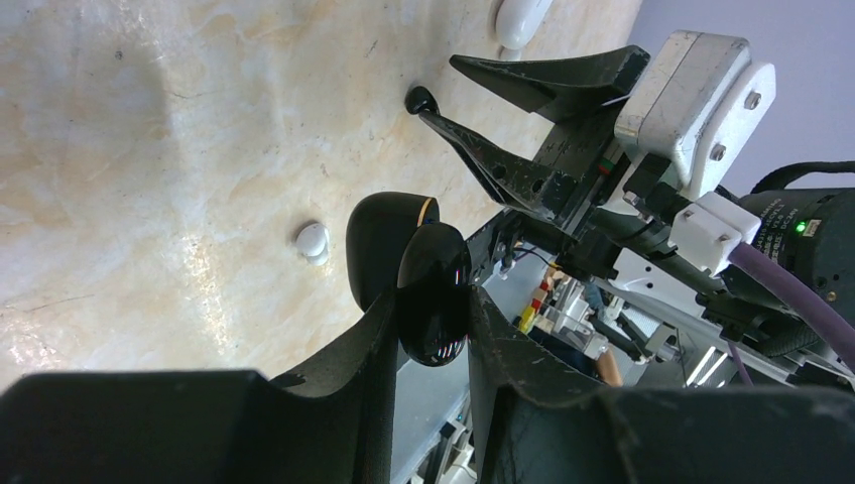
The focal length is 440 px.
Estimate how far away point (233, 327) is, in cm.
24.1
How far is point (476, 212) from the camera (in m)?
0.477
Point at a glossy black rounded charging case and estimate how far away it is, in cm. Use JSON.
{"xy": [388, 237], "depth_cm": 14.6}
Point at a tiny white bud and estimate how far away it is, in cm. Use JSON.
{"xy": [313, 242], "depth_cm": 24.9}
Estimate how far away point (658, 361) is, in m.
1.158
